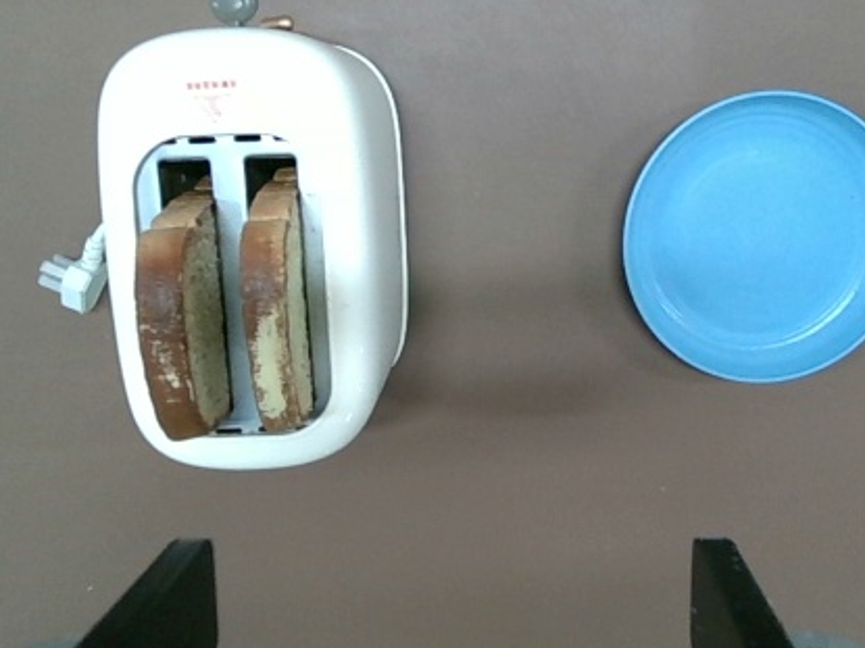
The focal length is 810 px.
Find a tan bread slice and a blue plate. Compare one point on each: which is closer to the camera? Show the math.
Tan bread slice: pixel (178, 278), depth ≈ 33.6 cm
Blue plate: pixel (772, 205), depth ≈ 55.7 cm
Comparison: 33.6 < 55.7
Closer: tan bread slice
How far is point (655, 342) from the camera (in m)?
0.57
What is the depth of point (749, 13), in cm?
54.1
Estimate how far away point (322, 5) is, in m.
0.53
